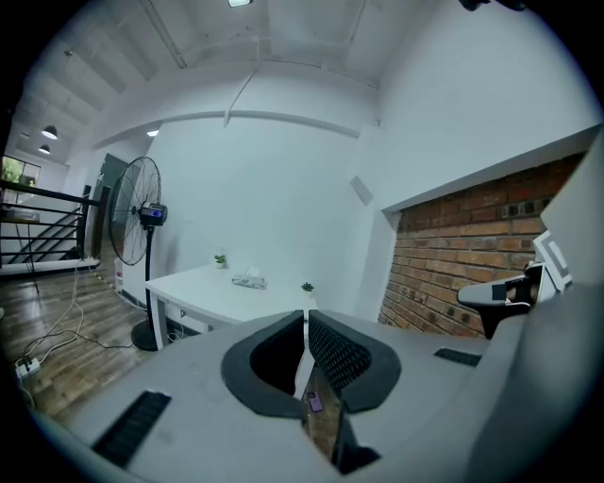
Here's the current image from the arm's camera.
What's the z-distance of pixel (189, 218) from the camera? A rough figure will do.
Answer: Close to 98 cm.
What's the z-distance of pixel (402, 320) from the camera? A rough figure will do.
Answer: Close to 65 cm.
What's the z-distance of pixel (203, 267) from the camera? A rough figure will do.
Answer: Close to 85 cm.
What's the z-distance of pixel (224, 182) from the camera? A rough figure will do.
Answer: Close to 100 cm.
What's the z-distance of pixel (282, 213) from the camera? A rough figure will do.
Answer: Close to 103 cm.
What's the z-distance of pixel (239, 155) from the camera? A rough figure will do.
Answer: Close to 101 cm.
